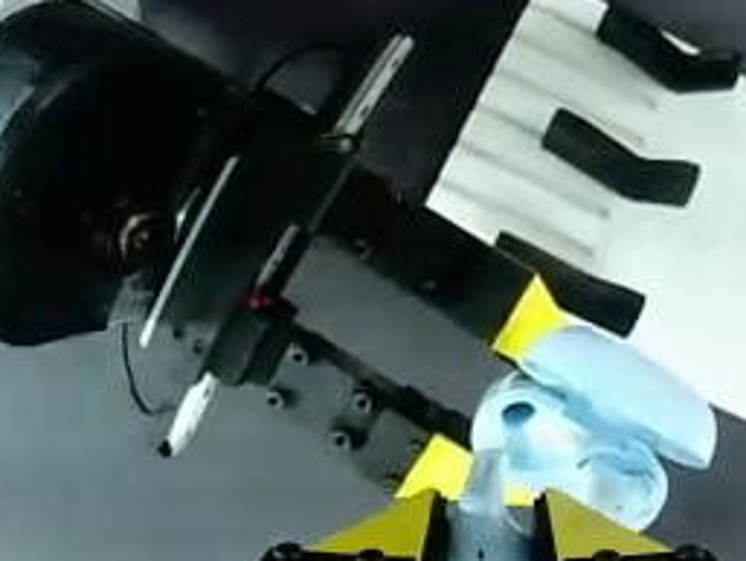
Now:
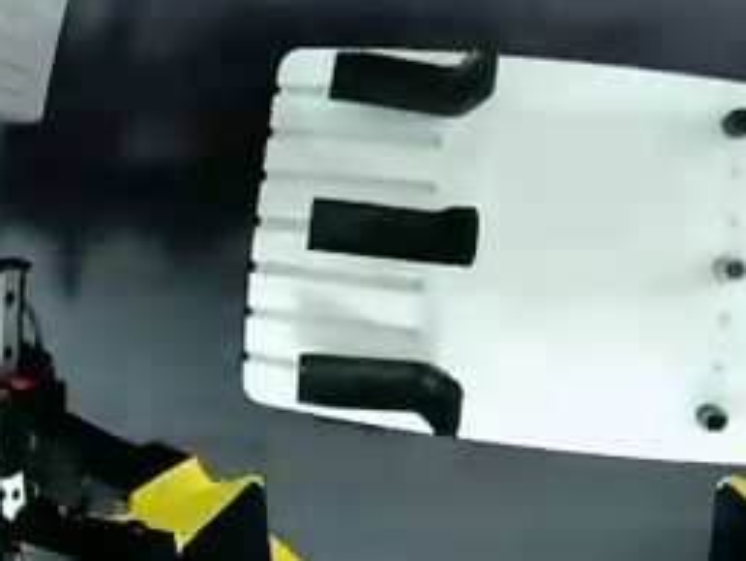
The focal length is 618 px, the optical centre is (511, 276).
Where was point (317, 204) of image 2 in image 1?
[560, 114]
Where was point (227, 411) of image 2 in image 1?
hidden
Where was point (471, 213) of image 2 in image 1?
[694, 169]
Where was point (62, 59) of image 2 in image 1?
out of view
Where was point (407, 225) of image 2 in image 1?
[623, 159]
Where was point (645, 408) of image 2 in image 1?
[740, 369]
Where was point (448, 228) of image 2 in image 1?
[661, 174]
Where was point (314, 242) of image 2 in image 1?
[547, 143]
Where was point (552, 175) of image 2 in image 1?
[730, 167]
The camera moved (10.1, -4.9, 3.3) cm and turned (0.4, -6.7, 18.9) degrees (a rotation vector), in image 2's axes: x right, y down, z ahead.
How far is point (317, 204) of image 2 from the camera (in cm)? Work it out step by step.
In image 1: (560, 114)
Lens distortion: too large to triangulate
Depth by eye ≈ 22.4 cm
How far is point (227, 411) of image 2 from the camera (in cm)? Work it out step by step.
In image 1: hidden, so can't triangulate
Depth by eye ≈ 26.0 cm
